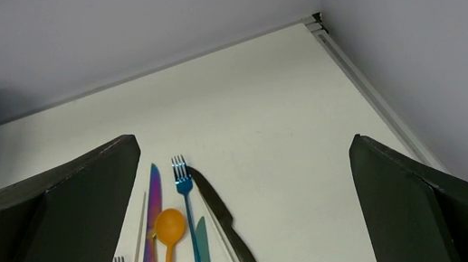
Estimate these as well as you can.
Operator: How far away is the purple knife at column 155, row 196 from the hand's fingertips in inches?
Robot: Approx. 15.8 in.
Operator: How far in the gripper's pointing direction does the gold spoon at column 170, row 221 lie beyond the fingertips in inches?
Robot: Approx. 3.8 in.
Operator: Where is the blue fork at column 183, row 176 left-right relative to the gripper fingers, and how far in inches?
Robot: Left: 3.4 in.
Operator: Which side of the fingers is the gold spoon at column 170, row 221 on, and how far over in inches?
Robot: Left: 3.7 in.
Operator: How far forward, along the gripper's axis, is the blue fork at column 183, row 176 from the tips of the jaws in inches?
Robot: Approx. 6.6 in.
